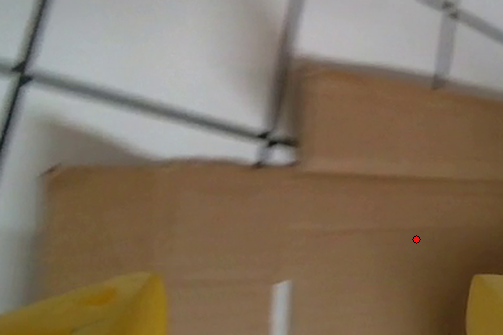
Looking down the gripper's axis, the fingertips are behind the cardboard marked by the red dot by 0.148 m.
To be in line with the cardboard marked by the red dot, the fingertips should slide 0.055 m to the right.
